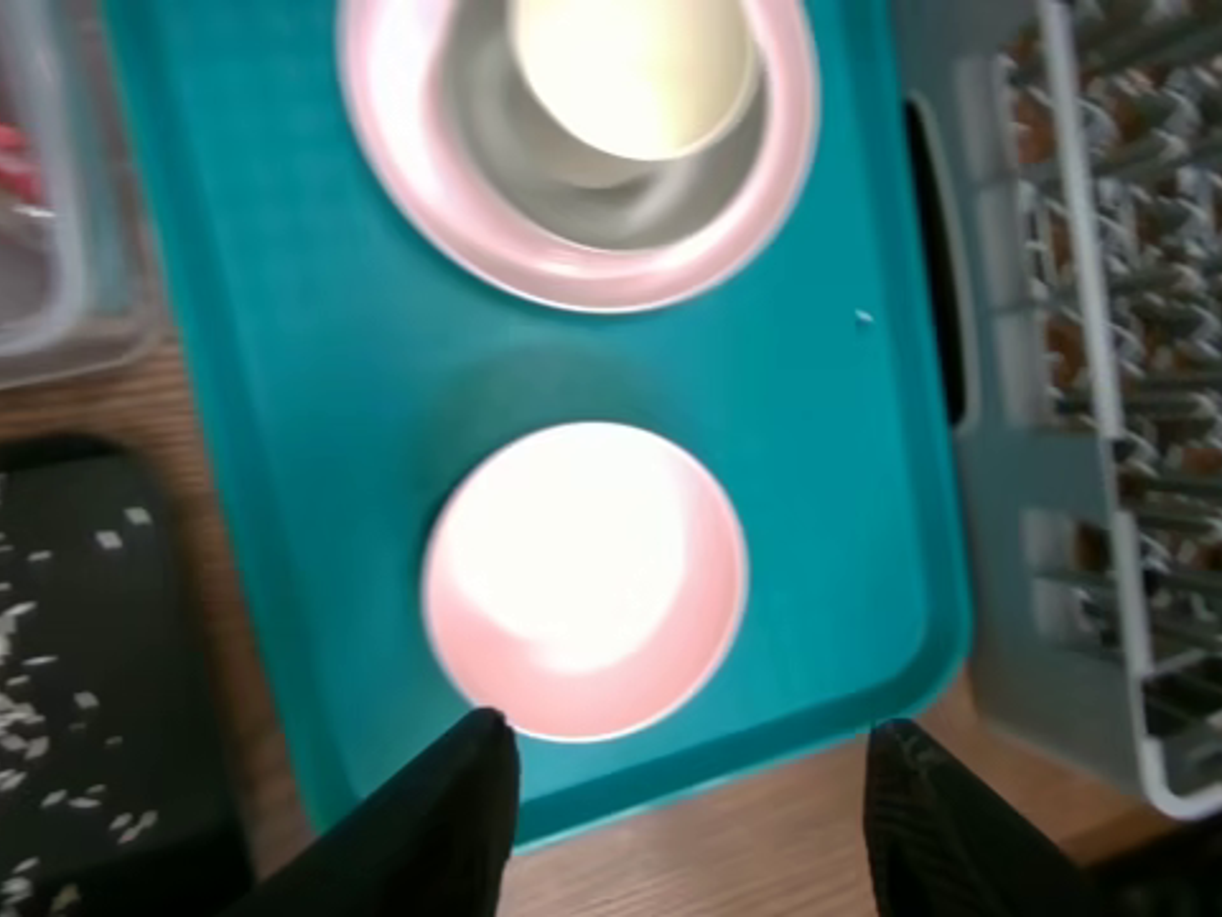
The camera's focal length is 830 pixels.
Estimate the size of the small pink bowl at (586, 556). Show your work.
True size ≈ 12.2 cm
Opposite edges: (423, 582), (747, 582)
Size in the image = 747 - 423 = 324 px
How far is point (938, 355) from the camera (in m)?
0.389
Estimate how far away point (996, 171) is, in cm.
33.5
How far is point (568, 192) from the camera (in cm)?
32.9
